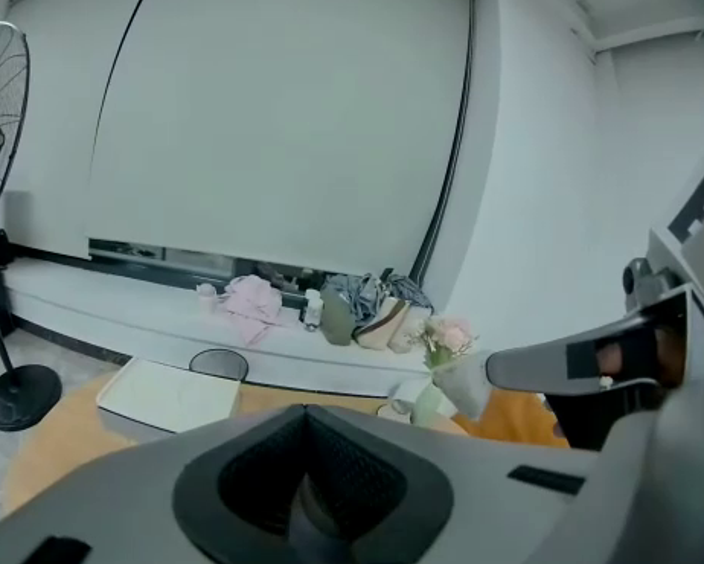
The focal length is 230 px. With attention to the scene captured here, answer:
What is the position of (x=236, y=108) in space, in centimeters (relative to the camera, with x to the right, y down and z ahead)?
(-40.5, -67.6, 69.6)

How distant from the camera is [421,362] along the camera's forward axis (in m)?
1.030

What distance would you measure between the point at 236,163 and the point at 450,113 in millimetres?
964

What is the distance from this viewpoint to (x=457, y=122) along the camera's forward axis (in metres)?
0.959

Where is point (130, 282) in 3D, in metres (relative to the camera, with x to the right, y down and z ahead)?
(-1.046, -0.013, 0.789)

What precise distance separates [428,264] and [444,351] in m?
0.718

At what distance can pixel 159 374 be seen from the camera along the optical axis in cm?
31.3

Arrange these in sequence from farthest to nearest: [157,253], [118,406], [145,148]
[157,253] > [145,148] > [118,406]

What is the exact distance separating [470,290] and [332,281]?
0.596m

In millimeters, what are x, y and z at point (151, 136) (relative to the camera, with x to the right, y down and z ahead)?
(-756, -606, 616)

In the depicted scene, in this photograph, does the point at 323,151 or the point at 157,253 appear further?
the point at 157,253

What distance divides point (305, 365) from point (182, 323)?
0.527 m

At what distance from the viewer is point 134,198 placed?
2.179 feet

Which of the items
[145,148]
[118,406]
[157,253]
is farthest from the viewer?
[157,253]

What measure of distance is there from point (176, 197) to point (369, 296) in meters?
0.863

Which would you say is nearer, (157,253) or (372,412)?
(372,412)

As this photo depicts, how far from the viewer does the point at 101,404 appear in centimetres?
20.0

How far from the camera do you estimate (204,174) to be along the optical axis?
2.416ft

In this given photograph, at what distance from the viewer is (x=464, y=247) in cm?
91.9

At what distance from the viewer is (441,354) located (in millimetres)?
475

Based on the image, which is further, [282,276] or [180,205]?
[282,276]

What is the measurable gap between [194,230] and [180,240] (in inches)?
2.92

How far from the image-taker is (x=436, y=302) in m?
1.026
